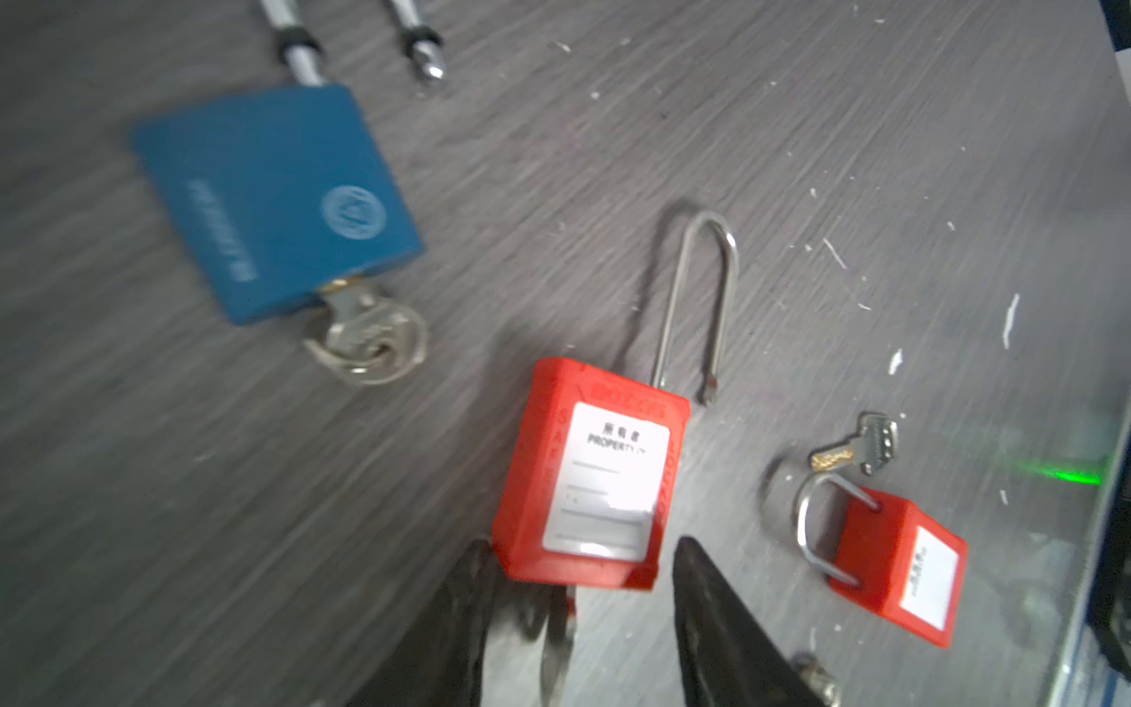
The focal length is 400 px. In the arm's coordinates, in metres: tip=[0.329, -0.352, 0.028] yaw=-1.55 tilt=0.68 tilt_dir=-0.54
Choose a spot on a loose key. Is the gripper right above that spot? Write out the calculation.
Loose key: at (870, 443)
Spot straight below the gripper: (576, 565)
Gap right in the image ≈ 0.137 m
Gap up in the image ≈ 0.016 m
Image right, in the arm's axes = (cos(yaw), sin(yaw)) = (cos(-1.55), sin(-1.55)) = (0.021, -1.000)
Image up, in the arm's axes = (-sin(yaw), cos(yaw)) = (1.000, 0.021)
Move = gap right × image right + gap up × image up = 0.137 × (0.021, -1.000) + 0.016 × (1.000, 0.021) = (0.019, -0.137) m
New position = tip + move = (0.329, -0.352) + (0.019, -0.137) = (0.348, -0.489) m
Length of the move = √(0.019² + (-0.137)²) = 0.138 m
Lined up (within 0.02 m)? 0.138 ≥ 0.02, so no
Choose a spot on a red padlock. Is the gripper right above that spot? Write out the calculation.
Red padlock: at (590, 484)
Spot straight below the gripper: (576, 565)
Gap right in the image ≈ 0.000 m
Gap up in the image ≈ 0.019 m
Image right, in the arm's axes = (cos(yaw), sin(yaw)) = (cos(-1.55), sin(-1.55)) = (0.021, -1.000)
Image up, in the arm's axes = (-sin(yaw), cos(yaw)) = (1.000, 0.021)
Move = gap right × image right + gap up × image up = 0.000 × (0.021, -1.000) + 0.019 × (1.000, 0.021) = (0.019, 0.000) m
New position = tip + move = (0.329, -0.352) + (0.019, 0.000) = (0.348, -0.352) m
Length of the move = √(0.019² + 0.000²) = 0.019 m
Lined up (within 0.02 m)? 0.019 < 0.02, so yes
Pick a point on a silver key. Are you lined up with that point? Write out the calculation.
Silver key: at (558, 631)
Spot straight below the gripper: (576, 565)
Gap right in the image ≈ -0.003 m
Gap up in the image ≈ -0.015 m
Image right, in the arm's axes = (cos(yaw), sin(yaw)) = (cos(-1.55), sin(-1.55)) = (0.021, -1.000)
Image up, in the arm's axes = (-sin(yaw), cos(yaw)) = (1.000, 0.021)
Move = gap right × image right + gap up × image up = -0.003 × (0.021, -1.000) + (-0.015) × (1.000, 0.021) = (-0.015, 0.003) m
New position = tip + move = (0.329, -0.352) + (-0.015, 0.003) = (0.314, -0.349) m
Length of the move = √((-0.015)² + 0.003²) = 0.015 m
Lined up (within 0.02 m)? 0.015 < 0.02, so yes
